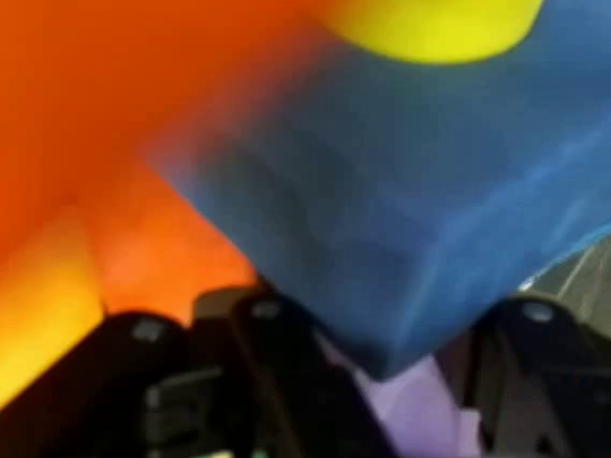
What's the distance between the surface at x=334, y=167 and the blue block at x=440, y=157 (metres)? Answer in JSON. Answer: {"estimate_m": 0.016}
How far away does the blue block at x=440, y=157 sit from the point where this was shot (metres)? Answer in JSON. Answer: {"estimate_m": 0.122}
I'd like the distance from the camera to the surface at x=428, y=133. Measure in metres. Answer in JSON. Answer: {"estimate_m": 0.124}
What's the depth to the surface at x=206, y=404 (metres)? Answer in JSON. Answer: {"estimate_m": 0.118}
